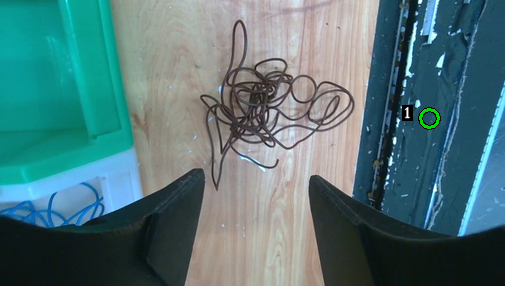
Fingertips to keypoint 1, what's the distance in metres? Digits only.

0.219

